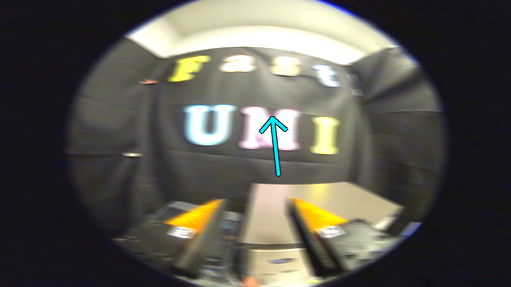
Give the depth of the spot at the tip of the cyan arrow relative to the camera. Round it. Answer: About 76 cm from the camera.
